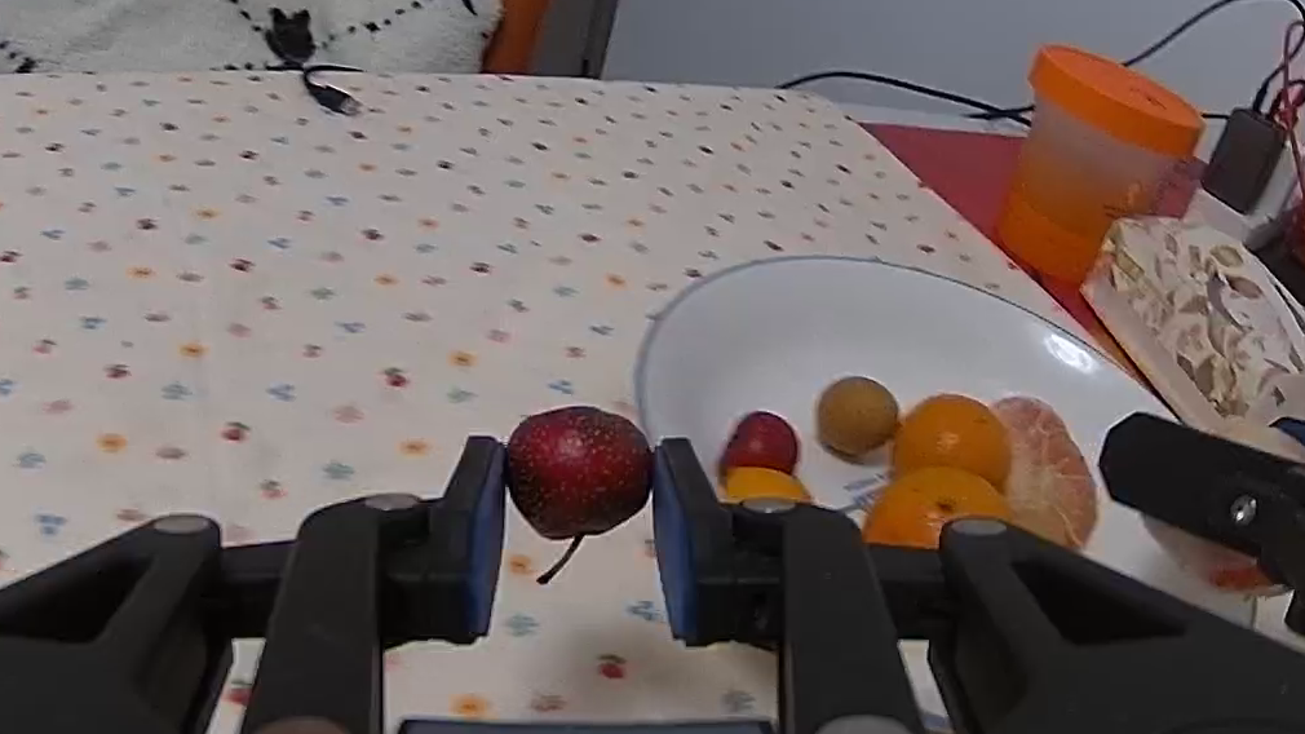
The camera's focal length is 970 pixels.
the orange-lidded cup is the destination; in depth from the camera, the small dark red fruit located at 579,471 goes farther
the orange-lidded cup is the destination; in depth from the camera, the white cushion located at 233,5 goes closer
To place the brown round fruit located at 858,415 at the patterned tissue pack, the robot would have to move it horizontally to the right in the image.
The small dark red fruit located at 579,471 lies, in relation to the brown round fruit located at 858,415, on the left side of it in the image.
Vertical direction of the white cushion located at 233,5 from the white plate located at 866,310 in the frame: up
